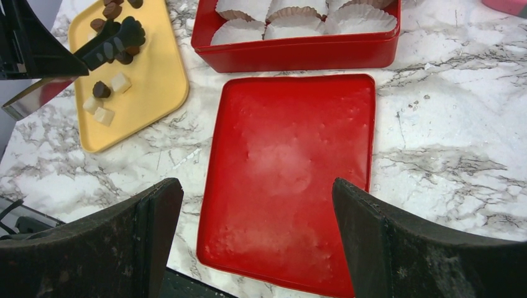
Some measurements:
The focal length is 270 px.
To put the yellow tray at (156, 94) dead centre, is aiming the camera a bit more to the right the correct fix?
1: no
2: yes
1
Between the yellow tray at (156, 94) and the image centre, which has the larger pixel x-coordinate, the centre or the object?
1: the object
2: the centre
2
